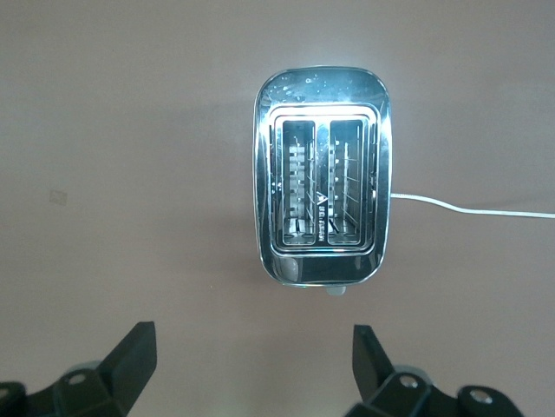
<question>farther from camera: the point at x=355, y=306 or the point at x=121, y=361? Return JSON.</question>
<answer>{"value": "point at x=355, y=306"}</answer>
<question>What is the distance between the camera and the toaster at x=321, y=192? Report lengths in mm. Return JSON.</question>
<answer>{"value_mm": 380}</answer>
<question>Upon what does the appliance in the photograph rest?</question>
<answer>A plain beige-grey surface.</answer>
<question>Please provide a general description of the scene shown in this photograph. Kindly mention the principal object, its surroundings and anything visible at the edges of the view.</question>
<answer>A shiny silver two-slot toaster with empty slots is seen from above on a plain, beige-grey surface, with a white cord running from it to the right edge. Two dark gripper fingers are visible at the lower edge of the view.</answer>
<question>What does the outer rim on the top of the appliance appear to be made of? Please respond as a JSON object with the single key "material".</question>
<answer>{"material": "metal"}</answer>
